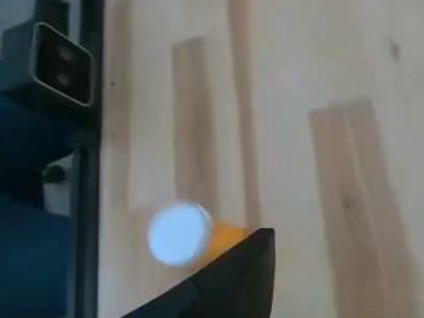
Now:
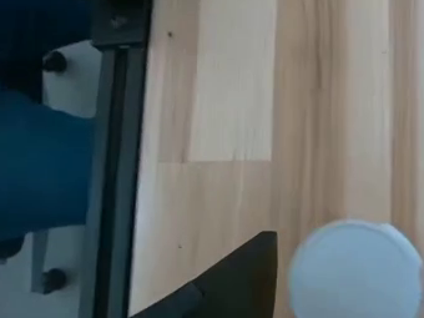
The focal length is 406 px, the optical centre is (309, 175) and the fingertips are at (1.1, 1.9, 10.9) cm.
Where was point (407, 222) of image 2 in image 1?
[255, 223]
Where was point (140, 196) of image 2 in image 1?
[101, 234]
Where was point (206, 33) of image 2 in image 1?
[133, 130]
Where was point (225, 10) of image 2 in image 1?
[143, 115]
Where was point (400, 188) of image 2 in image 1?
[250, 203]
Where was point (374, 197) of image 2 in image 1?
[236, 210]
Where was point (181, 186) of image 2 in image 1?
[125, 224]
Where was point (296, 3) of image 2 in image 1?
[184, 103]
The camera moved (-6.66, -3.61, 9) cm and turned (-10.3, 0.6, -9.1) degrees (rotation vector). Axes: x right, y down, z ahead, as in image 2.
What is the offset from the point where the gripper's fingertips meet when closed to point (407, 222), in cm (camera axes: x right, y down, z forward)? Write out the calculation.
In image 1: (255, 223)
Lens distortion: small
With the camera's turn undone = (255, 223) rotated by (10.3, -0.6, 9.1) degrees = (250, 141)
Parallax in x = 250 − 407 = -157 px
Pixels from centre = 250 − 309 = -59 px
Depth = (focal length × move right − pixels from centre × move ahead) / parallax = (406 × (-6.66) − (-59) × 9) / (-157) = (-2703.96 − (-531)) / (-157) = -2172.96 / (-157) = 13.8 cm
Right of the camera = (x − centre x) × depth / focal length = (407 − 309) × 13.8 / 406 = 3.3 cm
Down from the camera = (y − centre y) × depth / focal length = (222 − 175) × 13.8 / 406 = 1.6 cm
From the fingertips = (right, down, depth) − fingertips = (3.3, 1.6, 13.8) − (1.1, 1.9, 10.9) = (2.2, -0.3, 2.9) cm
Would the fingertips close on that exact spot? no
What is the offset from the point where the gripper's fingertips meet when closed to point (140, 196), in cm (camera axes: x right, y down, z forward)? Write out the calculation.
In image 1: (101, 234)
Lens distortion: small
With the camera's turn undone = (101, 234) rotated by (10.3, -0.6, 9.1) degrees = (95, 127)
Parallax in y = 127 − 196 = -69 px
Pixels from centre = 127 − 175 = -48 px
Depth = (focal length × move down − pixels from centre × move ahead) / parallax = (406 × (-3.61) − (-48) × 9) / (-69) = (-1465.66 − (-432)) / (-69) = -1033.66 / (-69) = 15.0 cm
Right of the camera = (x − centre x) × depth / focal length = (140 − 309) × 15.0 / 406 = -6.2 cm
Down from the camera = (y − centre y) × depth / focal length = (196 − 175) × 15.0 / 406 = 0.8 cm
From the fingertips = (right, down, depth) − fingertips = (-6.2, 0.8, 15.0) − (1.1, 1.9, 10.9) = (-7.3, -1.1, 4.1) cm
Would the fingertips close on that exact spot? no
